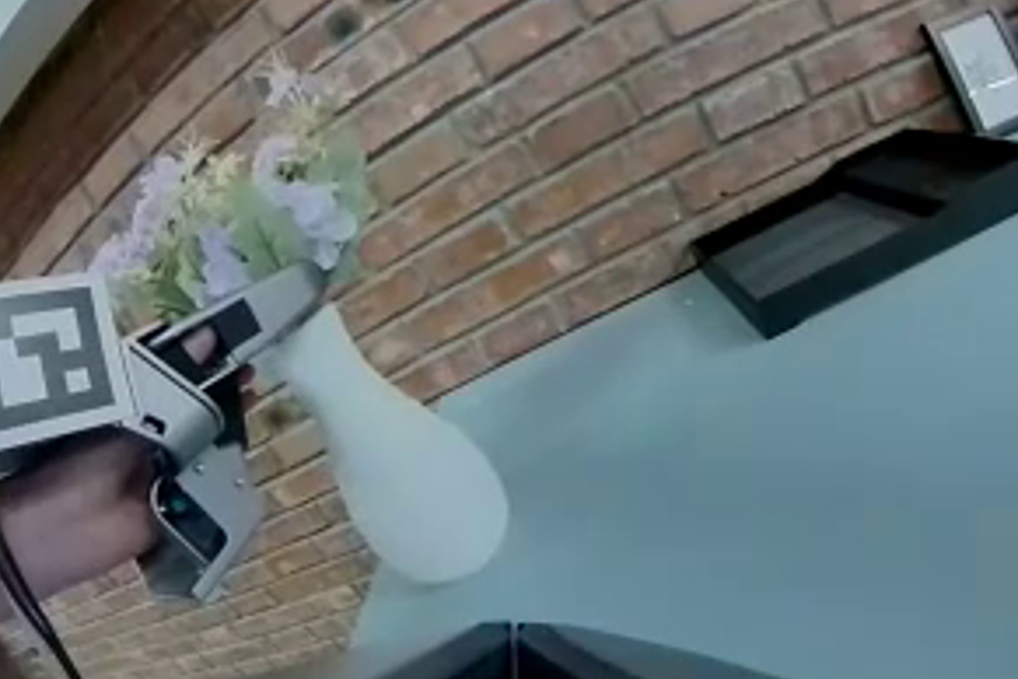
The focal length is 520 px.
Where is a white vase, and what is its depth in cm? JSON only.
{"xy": [425, 491], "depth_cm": 33.7}
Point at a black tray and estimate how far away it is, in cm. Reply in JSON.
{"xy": [914, 194], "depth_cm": 41.7}
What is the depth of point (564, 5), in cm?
49.9
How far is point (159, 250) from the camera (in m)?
0.240
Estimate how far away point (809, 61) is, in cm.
50.4
